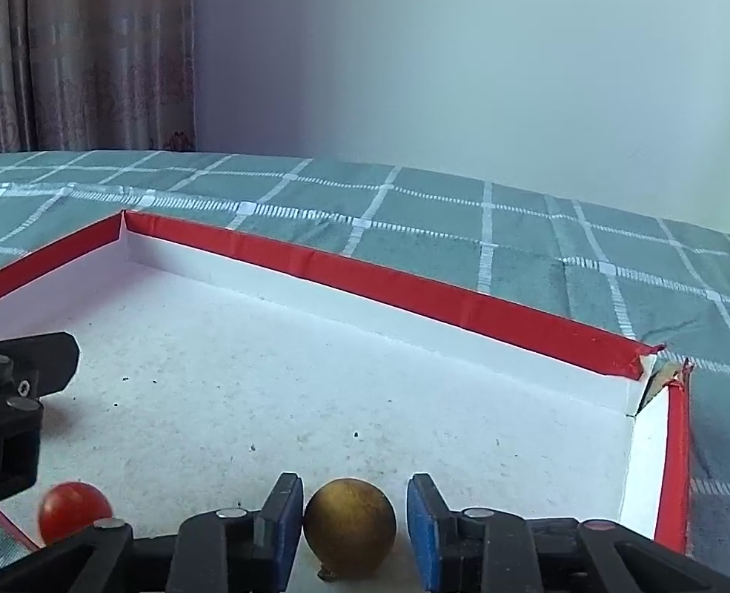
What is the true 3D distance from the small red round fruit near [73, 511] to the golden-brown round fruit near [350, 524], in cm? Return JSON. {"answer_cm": 7.3}
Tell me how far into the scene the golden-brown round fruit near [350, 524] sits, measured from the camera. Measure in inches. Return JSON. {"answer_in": 5.3}
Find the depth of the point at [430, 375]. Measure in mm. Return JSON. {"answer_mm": 248}
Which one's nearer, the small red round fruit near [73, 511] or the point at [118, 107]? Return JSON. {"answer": "small red round fruit near [73, 511]"}
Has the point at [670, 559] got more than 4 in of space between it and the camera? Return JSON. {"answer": false}
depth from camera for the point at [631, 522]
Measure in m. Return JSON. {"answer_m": 0.169}
